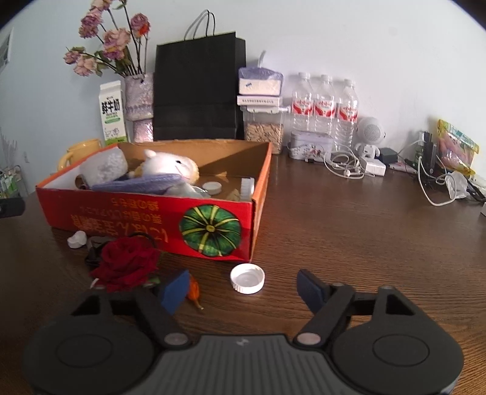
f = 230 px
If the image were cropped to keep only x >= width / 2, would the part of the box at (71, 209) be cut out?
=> yes
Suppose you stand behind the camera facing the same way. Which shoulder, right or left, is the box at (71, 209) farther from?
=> right
